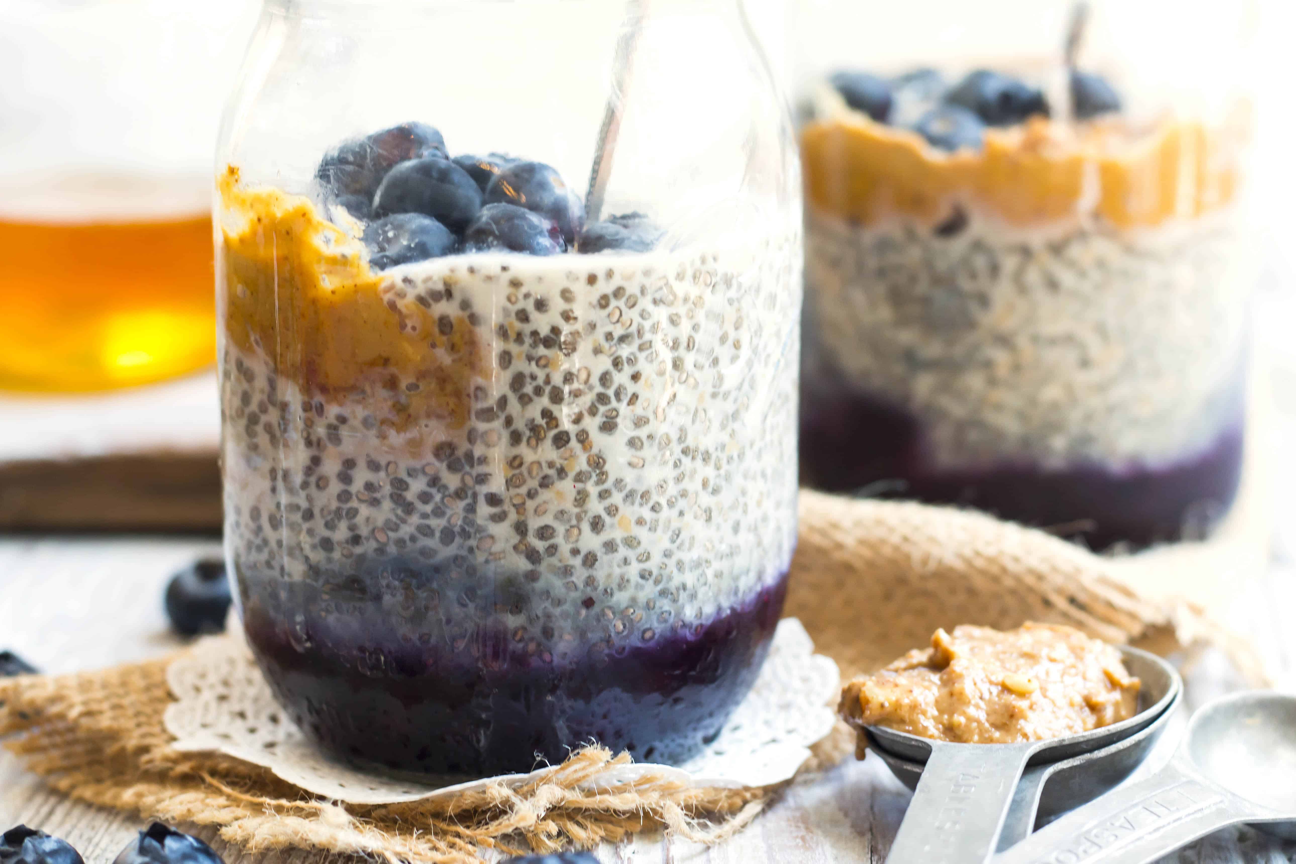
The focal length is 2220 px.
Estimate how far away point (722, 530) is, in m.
0.34
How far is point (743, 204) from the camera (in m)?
0.34
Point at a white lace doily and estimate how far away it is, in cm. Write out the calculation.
Pixel: (293, 758)
Endpoints: (169, 727), (832, 722)
Apparent size = sqrt((832 - 169)^2 + (727 - 722)^2) = 663 px
True size ≈ 10.9 cm
Depth = focal length * true size / apparent size = 2220 * 10.9 / 663 = 36.5 cm
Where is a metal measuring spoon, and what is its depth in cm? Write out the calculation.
Pixel: (1060, 779)
Endpoints: (910, 789), (1169, 724)
Apparent size = sqrt((1169 - 910)^2 + (789 - 724)^2) = 267 px
True size ≈ 4.0 cm
Depth = focal length * true size / apparent size = 2220 * 4.0 / 267 = 33.3 cm
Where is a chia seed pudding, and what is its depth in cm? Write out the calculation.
Pixel: (503, 485)
Endpoints: (223, 386), (783, 578)
Apparent size = sqrt((783 - 223)^2 + (578 - 386)^2) = 592 px
True size ≈ 8.7 cm
Depth = focal length * true size / apparent size = 2220 * 8.7 / 592 = 32.6 cm
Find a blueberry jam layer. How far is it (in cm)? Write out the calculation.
Pixel: (491, 678)
Endpoints: (258, 662), (744, 693)
Apparent size = sqrt((744 - 258)^2 + (693 - 662)^2) = 487 px
True size ≈ 7.4 cm
Depth = focal length * true size / apparent size = 2220 * 7.4 / 487 = 33.7 cm
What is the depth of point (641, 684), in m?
0.34
